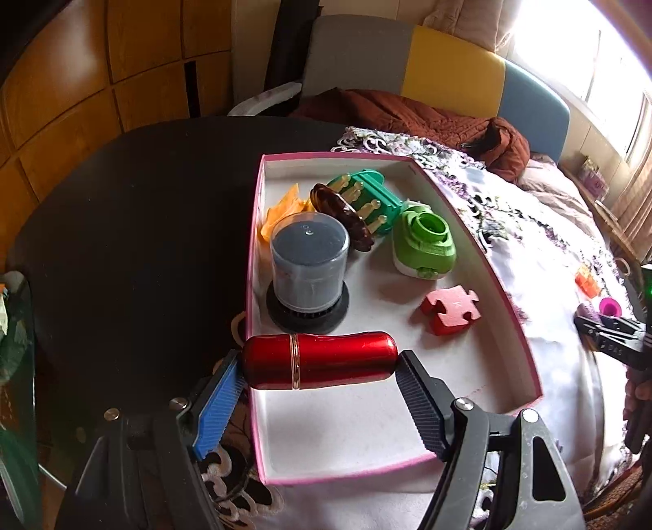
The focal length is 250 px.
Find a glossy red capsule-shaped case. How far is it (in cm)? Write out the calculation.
Pixel: (320, 361)
Endpoints: (319, 335), (320, 388)
Apparent size = √((320 - 319)² + (388 - 335)²) = 53 px
Physical size ≈ 2.4 cm
Depth = focal length · physical size / apparent size = 250 · 2.4 / 53 = 11.3 cm
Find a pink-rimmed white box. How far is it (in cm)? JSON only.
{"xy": [505, 304], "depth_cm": 15.7}
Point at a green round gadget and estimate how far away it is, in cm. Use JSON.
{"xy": [424, 245], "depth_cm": 17.3}
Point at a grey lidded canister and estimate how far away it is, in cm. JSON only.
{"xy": [308, 269], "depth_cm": 12.3}
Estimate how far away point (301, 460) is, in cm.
11.7
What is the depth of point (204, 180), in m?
0.275
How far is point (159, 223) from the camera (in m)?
0.228
